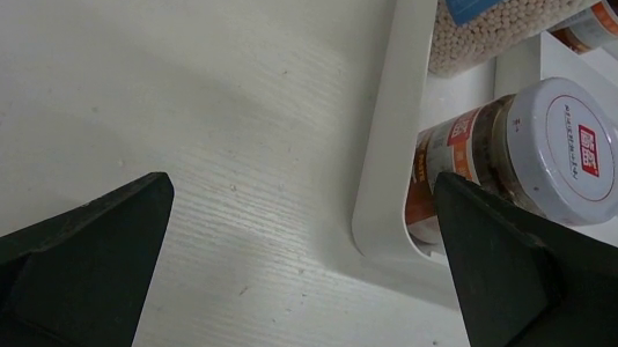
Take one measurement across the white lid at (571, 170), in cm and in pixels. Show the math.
Actual size ≈ 5.8 cm
Edge pixels: (542, 82), (589, 225)
Size in the image = √((589 - 542)² + (225 - 82)²) = 151 px
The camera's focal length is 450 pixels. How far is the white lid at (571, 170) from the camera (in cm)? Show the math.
Distance = focal length · actual size / size in the image = 450 · 5.8 / 151 = 17.3 cm
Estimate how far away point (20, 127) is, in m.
0.173
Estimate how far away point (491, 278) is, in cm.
10.2
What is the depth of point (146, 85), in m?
0.201
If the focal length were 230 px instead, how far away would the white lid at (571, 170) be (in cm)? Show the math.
Distance = focal length · actual size / size in the image = 230 · 5.8 / 151 = 8.8 cm
